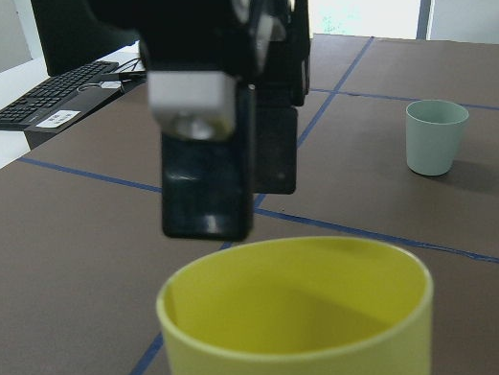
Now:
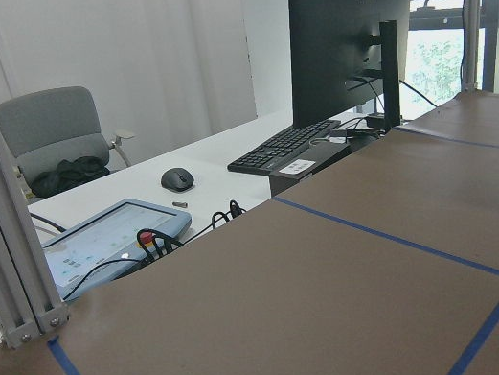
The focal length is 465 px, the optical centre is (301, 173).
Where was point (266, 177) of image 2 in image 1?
[23, 134]
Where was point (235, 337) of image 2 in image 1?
out of view
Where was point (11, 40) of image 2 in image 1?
out of view
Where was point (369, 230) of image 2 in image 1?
[121, 182]
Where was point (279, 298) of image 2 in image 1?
[12, 269]
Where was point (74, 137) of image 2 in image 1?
out of view
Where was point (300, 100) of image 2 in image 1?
[50, 44]
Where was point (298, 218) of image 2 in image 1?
[46, 178]
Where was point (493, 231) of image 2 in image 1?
hidden
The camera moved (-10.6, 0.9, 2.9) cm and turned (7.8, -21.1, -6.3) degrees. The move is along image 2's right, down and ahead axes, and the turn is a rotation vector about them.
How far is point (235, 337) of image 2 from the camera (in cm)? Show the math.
Same point in image 1: out of view, so can't triangulate
Depth ≈ 50.2 cm
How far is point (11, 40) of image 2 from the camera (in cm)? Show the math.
Same point in image 1: out of view, so can't triangulate
Depth ≈ 220.9 cm
